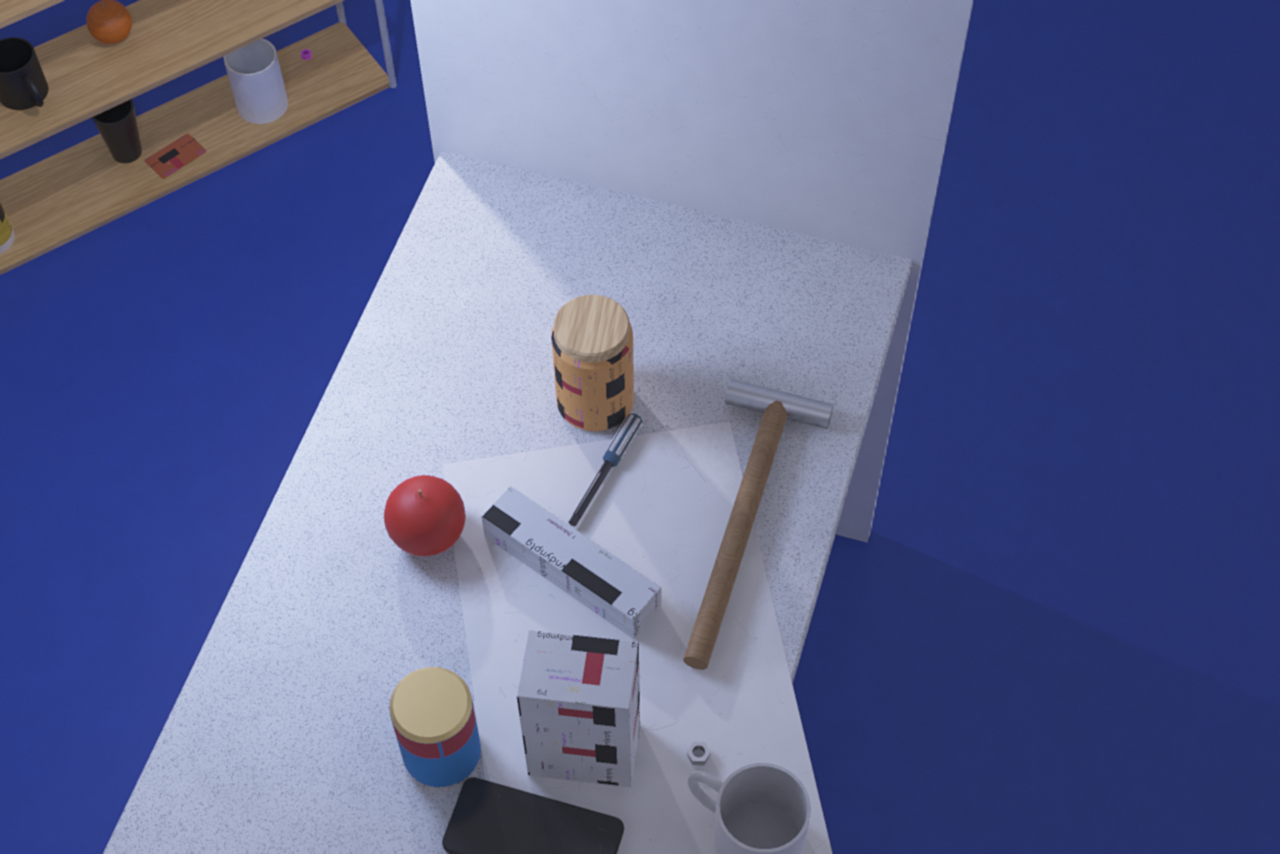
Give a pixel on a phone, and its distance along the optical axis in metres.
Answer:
(525, 824), 1.701 metres

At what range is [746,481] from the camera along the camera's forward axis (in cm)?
188.2

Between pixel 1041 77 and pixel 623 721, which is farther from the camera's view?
pixel 1041 77

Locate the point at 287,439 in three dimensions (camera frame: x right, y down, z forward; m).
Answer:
(-0.509, 0.018, 2.691)

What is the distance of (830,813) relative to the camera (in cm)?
237.5

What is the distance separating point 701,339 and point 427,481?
1.181 feet

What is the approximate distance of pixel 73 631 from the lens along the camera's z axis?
2524mm

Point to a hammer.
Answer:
[747,502]

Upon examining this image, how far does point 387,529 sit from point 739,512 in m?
0.35

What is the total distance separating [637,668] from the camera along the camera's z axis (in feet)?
5.37

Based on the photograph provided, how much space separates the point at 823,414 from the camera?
1.93 m

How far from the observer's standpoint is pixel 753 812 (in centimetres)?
171.1

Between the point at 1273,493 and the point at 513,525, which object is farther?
the point at 1273,493

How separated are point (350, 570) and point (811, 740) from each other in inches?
32.00

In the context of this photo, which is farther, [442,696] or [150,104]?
[150,104]

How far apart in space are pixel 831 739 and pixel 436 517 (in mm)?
828

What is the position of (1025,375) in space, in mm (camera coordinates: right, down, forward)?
(567, -76, 2743)

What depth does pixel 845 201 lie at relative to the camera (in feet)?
6.63

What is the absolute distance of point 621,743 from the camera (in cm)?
164.6
